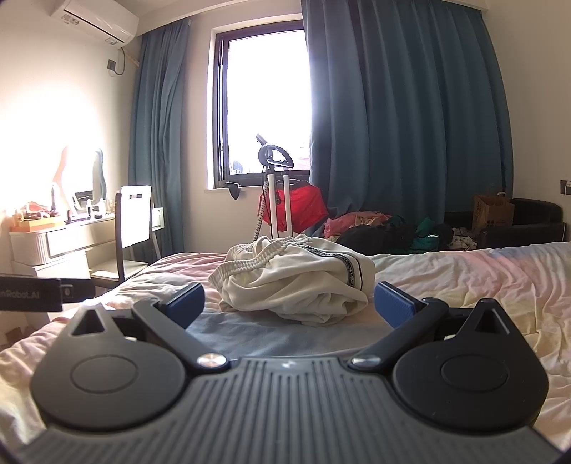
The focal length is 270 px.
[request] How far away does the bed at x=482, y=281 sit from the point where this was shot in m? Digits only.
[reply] 0.53
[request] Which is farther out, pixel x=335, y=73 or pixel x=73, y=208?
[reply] pixel x=335, y=73
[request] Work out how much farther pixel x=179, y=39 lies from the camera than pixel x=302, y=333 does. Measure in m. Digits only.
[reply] 1.34
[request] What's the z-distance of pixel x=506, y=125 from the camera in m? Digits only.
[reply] 1.43
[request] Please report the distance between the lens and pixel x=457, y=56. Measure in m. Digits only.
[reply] 1.42
